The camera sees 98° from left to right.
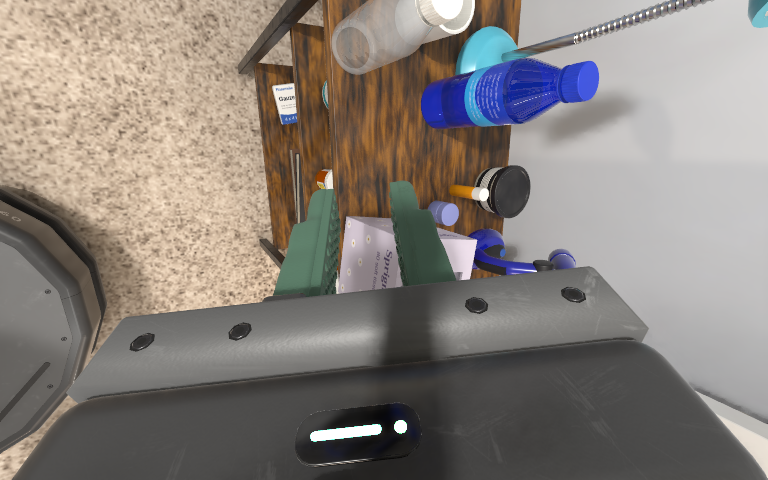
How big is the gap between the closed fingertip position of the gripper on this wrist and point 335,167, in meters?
0.288

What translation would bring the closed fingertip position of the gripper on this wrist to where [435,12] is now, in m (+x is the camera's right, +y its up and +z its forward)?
(0.050, 0.162, 0.104)

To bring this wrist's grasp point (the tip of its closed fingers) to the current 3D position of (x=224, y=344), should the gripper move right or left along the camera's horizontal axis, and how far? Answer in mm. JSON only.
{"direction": "left", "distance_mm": 23}

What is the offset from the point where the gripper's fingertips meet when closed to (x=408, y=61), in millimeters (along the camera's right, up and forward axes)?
(42, 220, 287)

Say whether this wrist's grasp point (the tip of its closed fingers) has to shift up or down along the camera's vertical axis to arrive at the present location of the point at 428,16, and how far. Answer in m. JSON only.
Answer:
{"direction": "up", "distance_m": 0.164}

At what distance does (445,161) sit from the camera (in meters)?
0.520

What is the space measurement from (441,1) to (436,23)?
0.017 m

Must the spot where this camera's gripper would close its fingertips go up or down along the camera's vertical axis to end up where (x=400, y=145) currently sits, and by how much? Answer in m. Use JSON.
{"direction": "up", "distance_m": 0.115}

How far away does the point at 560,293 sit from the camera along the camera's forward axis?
0.238ft

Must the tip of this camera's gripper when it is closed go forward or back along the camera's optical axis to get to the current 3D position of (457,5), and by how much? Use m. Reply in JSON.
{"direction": "forward", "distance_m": 0.110}

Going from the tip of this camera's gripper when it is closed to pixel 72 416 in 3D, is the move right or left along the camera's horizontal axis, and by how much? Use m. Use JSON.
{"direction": "left", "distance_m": 0.044}

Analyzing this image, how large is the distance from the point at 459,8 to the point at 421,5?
0.103 ft

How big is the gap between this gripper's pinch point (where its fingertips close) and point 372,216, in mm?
313

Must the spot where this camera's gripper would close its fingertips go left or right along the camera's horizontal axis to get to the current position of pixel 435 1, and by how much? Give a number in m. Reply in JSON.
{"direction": "right", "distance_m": 0.050}

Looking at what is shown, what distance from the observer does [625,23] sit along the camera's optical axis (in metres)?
0.353

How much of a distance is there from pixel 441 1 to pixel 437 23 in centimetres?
1.7

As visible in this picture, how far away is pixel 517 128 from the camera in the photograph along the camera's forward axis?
0.846 meters

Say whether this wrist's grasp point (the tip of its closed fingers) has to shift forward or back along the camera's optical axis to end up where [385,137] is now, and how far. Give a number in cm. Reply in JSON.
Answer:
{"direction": "forward", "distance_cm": 29.5}

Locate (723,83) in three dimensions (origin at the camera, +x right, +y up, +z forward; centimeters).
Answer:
(52.5, 24.2, 52.2)

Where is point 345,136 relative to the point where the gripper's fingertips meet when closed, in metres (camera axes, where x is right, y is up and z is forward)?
(-0.039, 0.114, 0.266)
